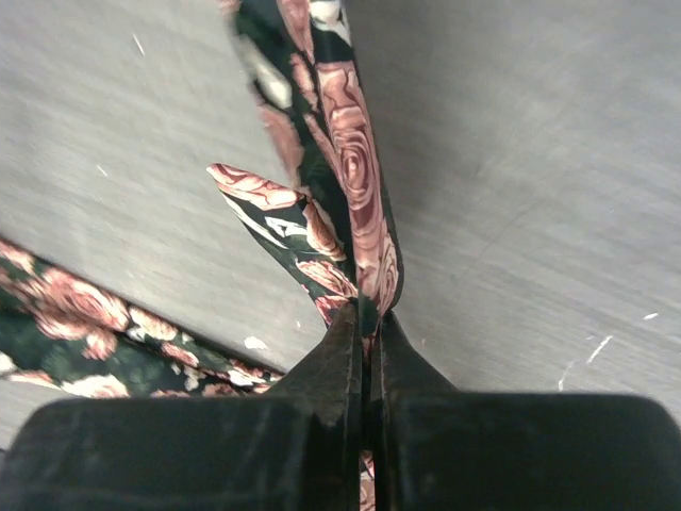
Point (522, 378) is at a depth of 20.4 cm.
The nearer to the camera, of point (100, 34) and point (585, 311), is point (100, 34).
Given point (136, 375) and point (411, 55), the farther one from the lens is point (136, 375).
Point (454, 29) has a depth from the camera of 13.1 cm.
The real-world distance between point (585, 311) and point (454, 29) is approximately 11.9 cm.
Point (522, 378) and point (411, 55) sit about 14.8 cm from each other.
The camera's distance to point (311, 100) comes out to 13.3 cm.
